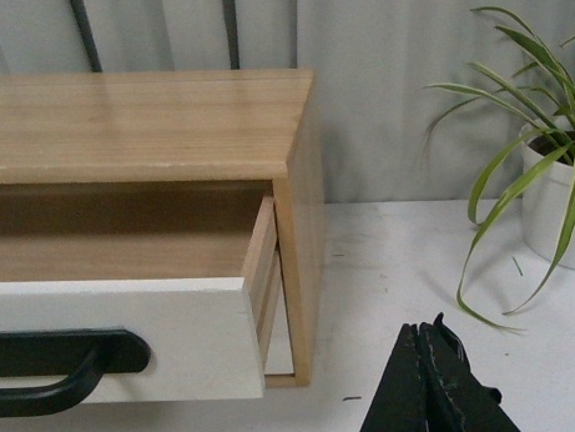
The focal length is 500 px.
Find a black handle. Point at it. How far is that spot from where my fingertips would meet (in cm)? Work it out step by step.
Where the fingertips would meet: at (396, 333), depth ~ 10.0 cm
Black handle: at (100, 352), depth ~ 23.9 cm
Forward = object depth - fingertip depth = 23.9 - 10.0 = 13.9 cm
Right of the fingertips ~ -13.2 cm
Down from the fingertips ~ 4.1 cm
Straight-line distance = sqrt(forward**2 + right**2 + down**2) = sqrt(13.9**2 + (-13.2)**2 + 4.1**2) = 19.6 cm
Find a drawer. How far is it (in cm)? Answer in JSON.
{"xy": [172, 262], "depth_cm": 36.3}
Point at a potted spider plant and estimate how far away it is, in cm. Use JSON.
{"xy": [569, 187], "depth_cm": 51.1}
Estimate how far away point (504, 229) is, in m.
0.65
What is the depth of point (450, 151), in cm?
67.1
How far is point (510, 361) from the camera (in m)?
0.45
